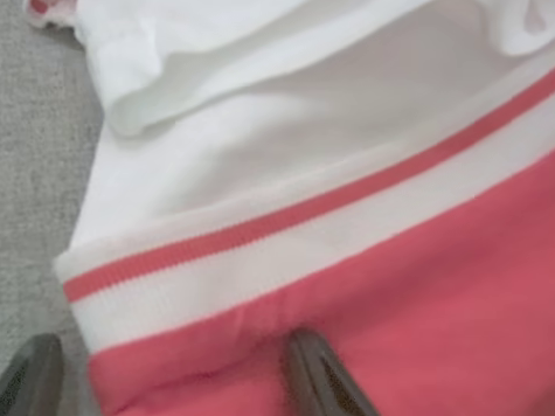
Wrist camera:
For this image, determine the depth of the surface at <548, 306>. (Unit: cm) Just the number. 10.0
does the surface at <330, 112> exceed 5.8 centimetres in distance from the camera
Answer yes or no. Yes
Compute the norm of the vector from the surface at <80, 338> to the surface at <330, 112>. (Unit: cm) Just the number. 6.0
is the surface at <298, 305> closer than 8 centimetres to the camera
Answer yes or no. No
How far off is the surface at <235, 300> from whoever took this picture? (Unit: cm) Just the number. 9.3
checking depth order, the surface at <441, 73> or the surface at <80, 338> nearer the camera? surface at <80, 338>
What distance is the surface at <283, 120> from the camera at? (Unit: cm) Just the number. 10.6
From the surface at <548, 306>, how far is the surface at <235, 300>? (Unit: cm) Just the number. 5.1
